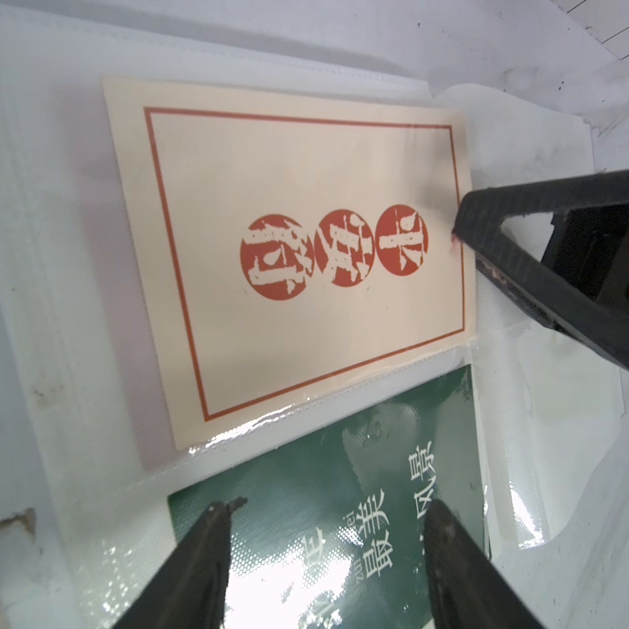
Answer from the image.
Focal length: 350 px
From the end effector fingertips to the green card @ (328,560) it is 0.06 m.
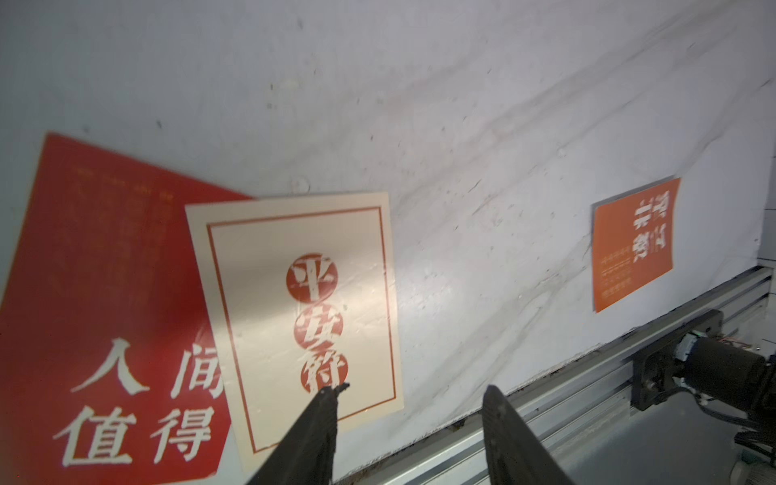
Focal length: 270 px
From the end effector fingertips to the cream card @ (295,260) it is 0.09 m.
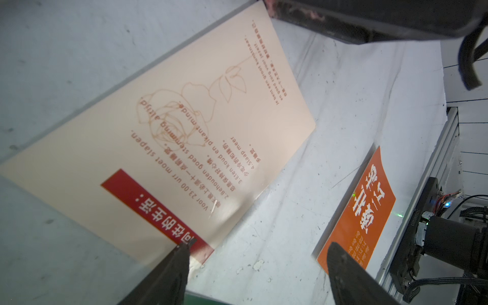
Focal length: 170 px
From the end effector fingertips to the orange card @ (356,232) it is 0.16 m.
